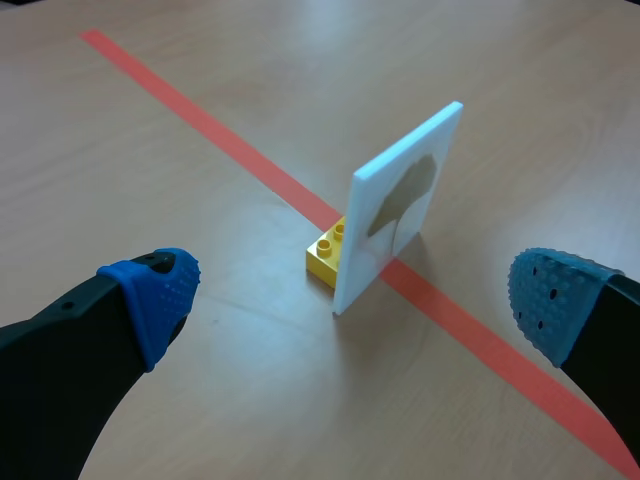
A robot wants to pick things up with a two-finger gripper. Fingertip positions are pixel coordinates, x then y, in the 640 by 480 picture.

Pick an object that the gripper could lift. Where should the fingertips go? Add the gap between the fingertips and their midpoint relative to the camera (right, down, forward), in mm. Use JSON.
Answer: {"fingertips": [[328, 179], [464, 192]], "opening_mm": 68, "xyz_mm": [36, -30, 195]}

